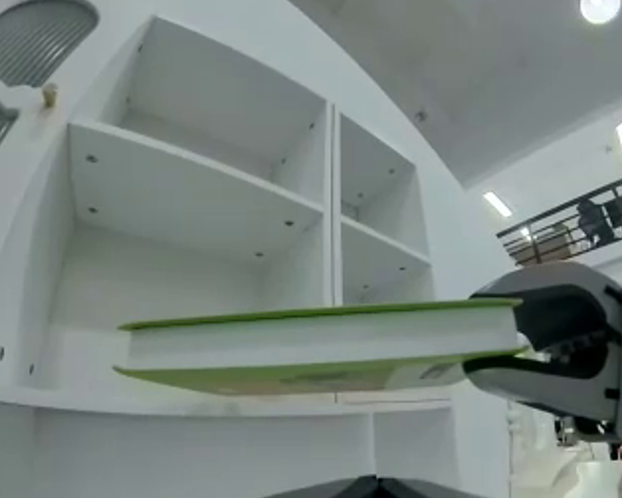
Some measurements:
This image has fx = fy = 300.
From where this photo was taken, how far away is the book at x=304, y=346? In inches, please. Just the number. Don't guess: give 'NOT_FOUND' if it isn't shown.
6.1

